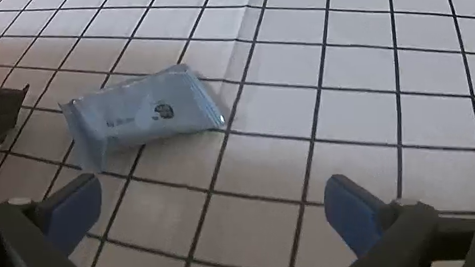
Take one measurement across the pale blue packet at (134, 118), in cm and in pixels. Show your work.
Actual span ~ 8.4 cm
Edge pixels: (73, 140), (210, 92)
Span in pixels = sqrt((210 - 73)**2 + (140 - 92)**2) = 145 px
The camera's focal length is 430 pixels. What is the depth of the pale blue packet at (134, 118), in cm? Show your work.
Depth = focal length * actual span / span in pixels = 430 * 8.4 / 145 = 24.9 cm
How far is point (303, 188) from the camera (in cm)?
20.2
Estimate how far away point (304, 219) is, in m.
0.190
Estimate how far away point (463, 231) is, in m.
0.076
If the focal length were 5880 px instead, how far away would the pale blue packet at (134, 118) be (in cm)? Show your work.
Depth = focal length * actual span / span in pixels = 5880 * 8.4 / 145 = 340.6 cm
